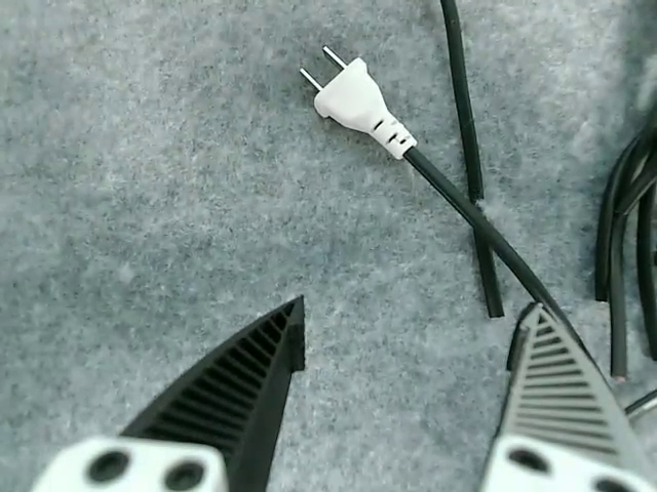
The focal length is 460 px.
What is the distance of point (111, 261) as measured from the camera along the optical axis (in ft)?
0.58

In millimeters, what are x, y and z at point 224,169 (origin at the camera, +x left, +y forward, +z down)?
(40, 180, -30)

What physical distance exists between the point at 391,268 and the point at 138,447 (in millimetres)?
114

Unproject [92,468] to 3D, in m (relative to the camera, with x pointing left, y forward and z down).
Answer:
(0.036, 0.071, 0.034)

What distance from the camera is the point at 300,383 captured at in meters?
0.17

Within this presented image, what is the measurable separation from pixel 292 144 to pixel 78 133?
0.09 meters

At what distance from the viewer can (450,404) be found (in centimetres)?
16.6

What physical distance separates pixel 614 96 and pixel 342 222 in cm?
11.5

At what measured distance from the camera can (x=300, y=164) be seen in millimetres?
179

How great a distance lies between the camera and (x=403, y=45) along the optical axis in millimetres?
184

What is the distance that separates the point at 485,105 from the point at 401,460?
136 millimetres

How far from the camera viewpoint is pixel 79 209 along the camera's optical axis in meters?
0.18

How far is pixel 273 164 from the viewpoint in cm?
18.0

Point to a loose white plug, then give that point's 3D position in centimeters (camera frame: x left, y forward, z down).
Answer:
[355,97], at (-1.0, 16.9, -5.4)

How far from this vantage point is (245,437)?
0.277ft
